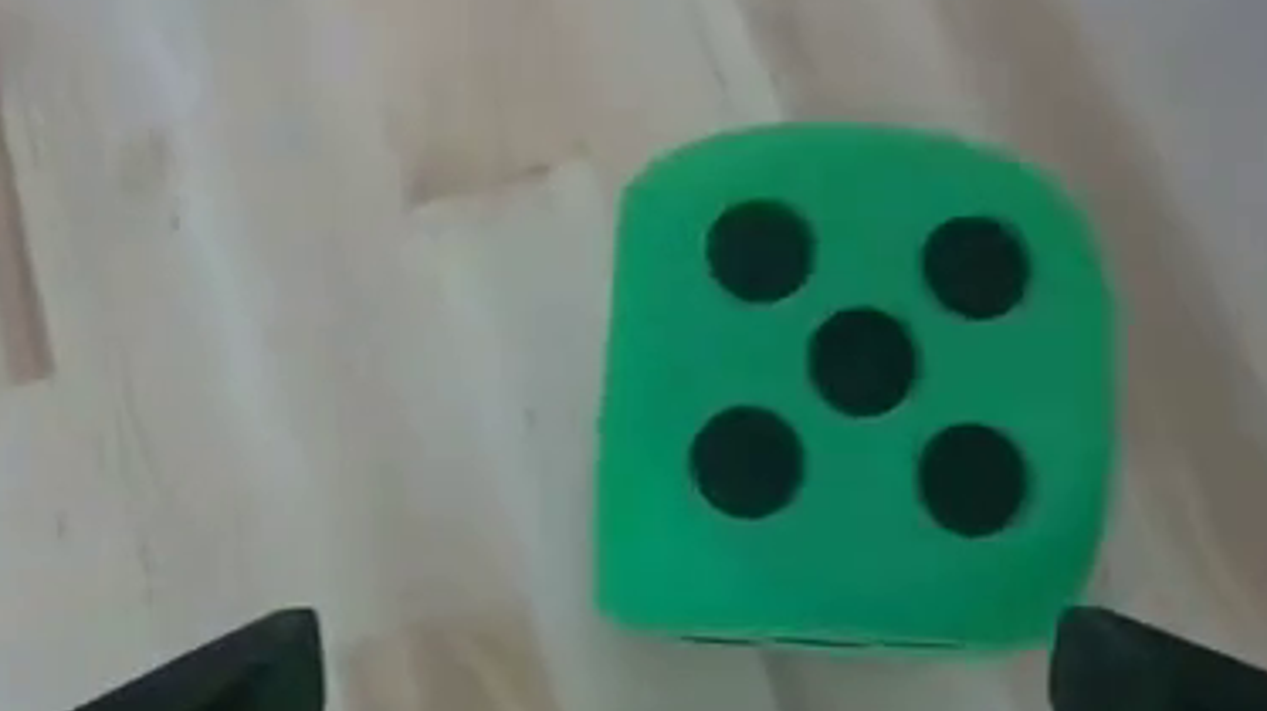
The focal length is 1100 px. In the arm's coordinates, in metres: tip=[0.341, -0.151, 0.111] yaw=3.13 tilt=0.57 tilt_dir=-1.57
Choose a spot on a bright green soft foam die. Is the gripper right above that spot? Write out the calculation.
Bright green soft foam die: at (862, 323)
Spot straight below the gripper: (654, 680)
Error right in the picture ~ 0.028 m
Error up in the picture ~ 0.049 m
Picture right, in the arm's axes = (cos(yaw), sin(yaw)) = (cos(3.13), sin(3.13)) = (-1.000, 0.012)
Picture up, in the arm's axes = (-sin(yaw), cos(yaw)) = (-0.012, -1.000)
Move = error right * picture right + error up * picture up = 0.028 * (-1.000, 0.012) + 0.049 * (-0.012, -1.000) = (-0.029, -0.049) m
Target = tip + move = (0.341, -0.151) + (-0.029, -0.049) = (0.312, -0.200) m
Length of the move = sqrt((-0.029)**2 + (-0.049)**2) = 0.057 m
Lined up (within 0.02 m)? 0.057 >= 0.02, so no
